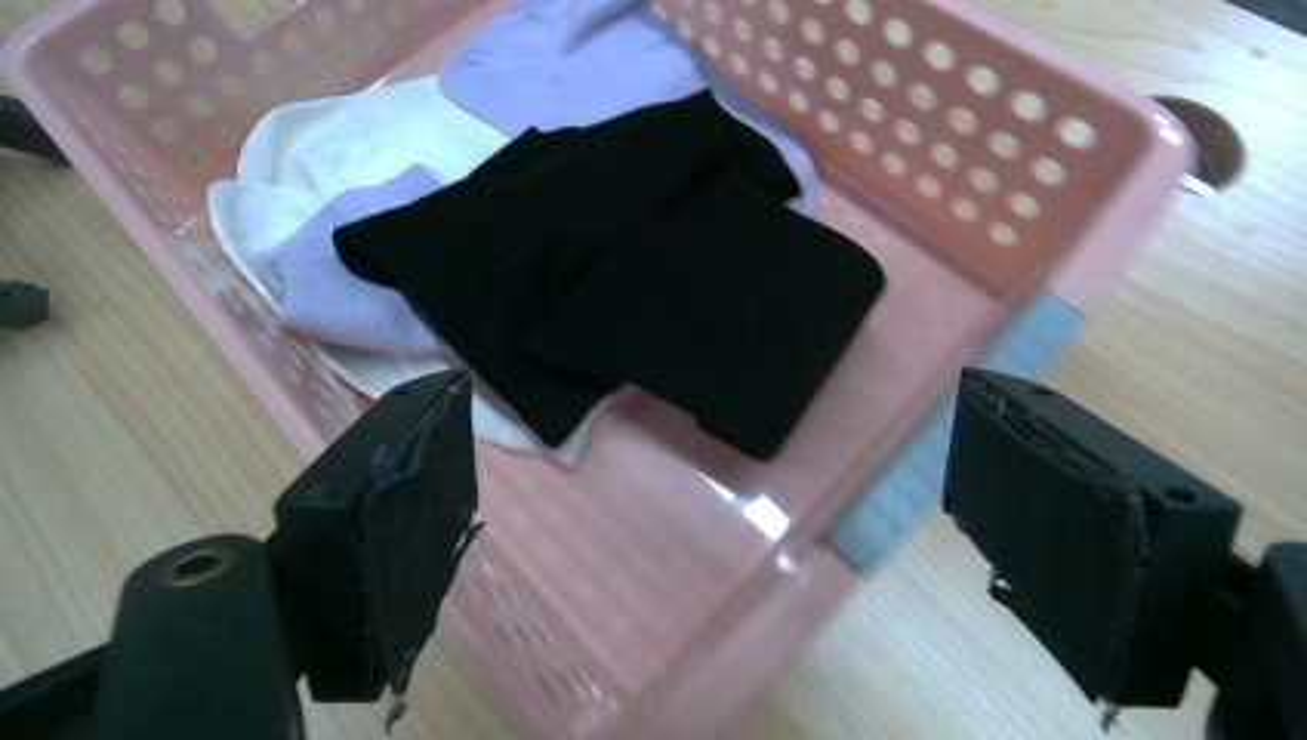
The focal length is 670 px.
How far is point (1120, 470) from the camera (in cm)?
6.7
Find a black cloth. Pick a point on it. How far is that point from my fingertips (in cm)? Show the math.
Where the fingertips would meet: pixel (704, 420), depth ≈ 11.2 cm
Black cloth: pixel (614, 263), depth ≈ 21.4 cm
Ahead = object depth - fingertip depth = 21.4 - 11.2 = 10.2 cm
Right of the fingertips ≈ -2.0 cm
Down from the fingertips ≈ -4.3 cm
Distance = √(ahead² + right² + down²) = √(10.2² + (-2.0)² + (-4.3)²) = 11.2 cm
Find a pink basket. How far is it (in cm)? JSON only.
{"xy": [651, 584], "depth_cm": 21.2}
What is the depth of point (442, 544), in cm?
8.4
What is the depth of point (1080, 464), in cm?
7.1
